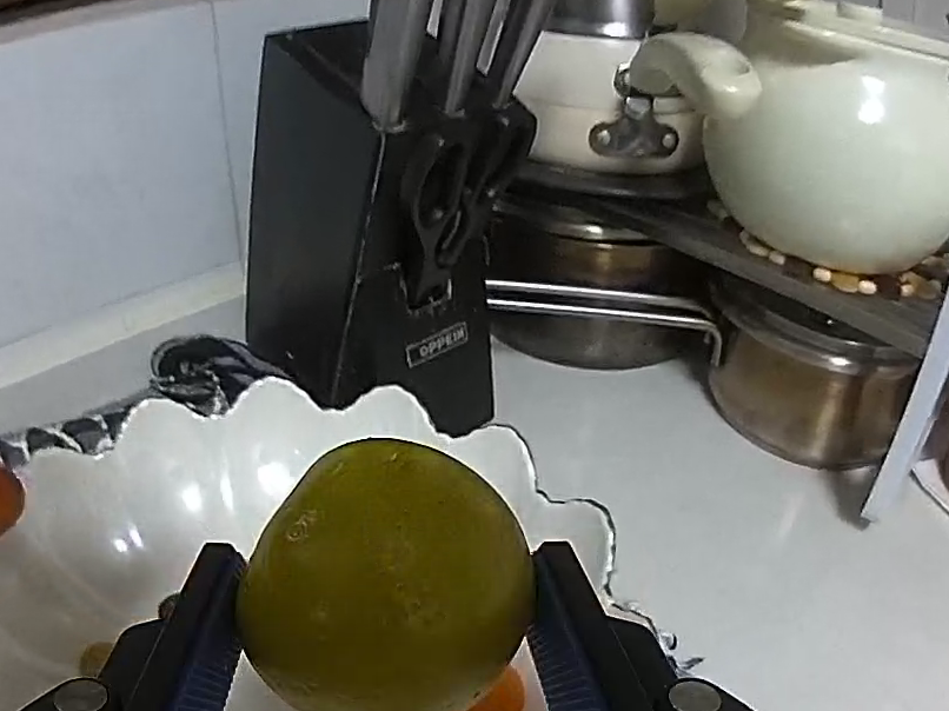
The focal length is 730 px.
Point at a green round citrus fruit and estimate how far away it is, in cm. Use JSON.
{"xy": [387, 599], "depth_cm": 9.6}
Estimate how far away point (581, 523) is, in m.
0.281
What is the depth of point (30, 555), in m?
0.294
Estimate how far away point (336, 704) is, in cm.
9.9
